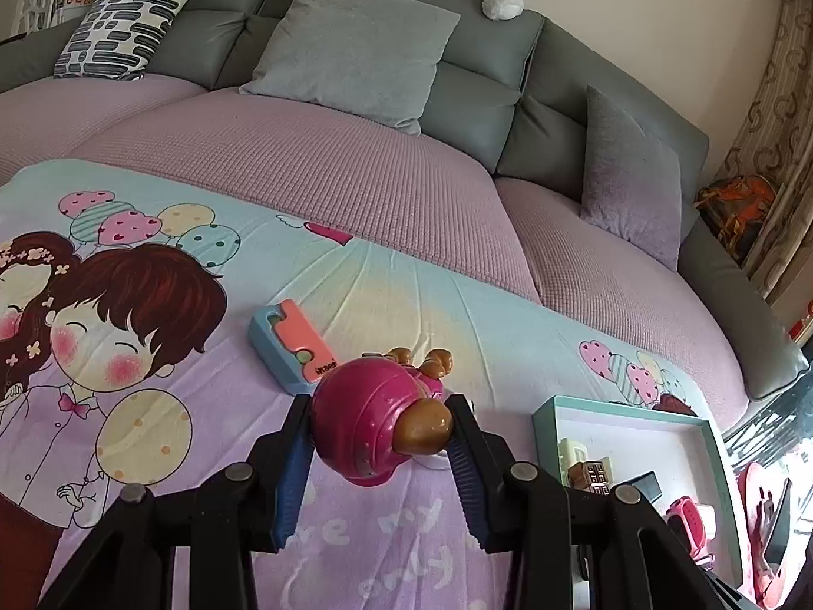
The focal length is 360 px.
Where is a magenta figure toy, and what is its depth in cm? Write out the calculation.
Pixel: (379, 410)
Edges: (312, 416), (451, 416)
Span in the image = 451 - 312 = 139 px
Physical span ~ 4.1 cm
Distance from the camera = focal length * physical span / span in the image = 360 * 4.1 / 139 = 10.6 cm
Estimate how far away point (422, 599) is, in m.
0.16
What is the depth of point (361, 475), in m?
0.10
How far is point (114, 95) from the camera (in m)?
0.53
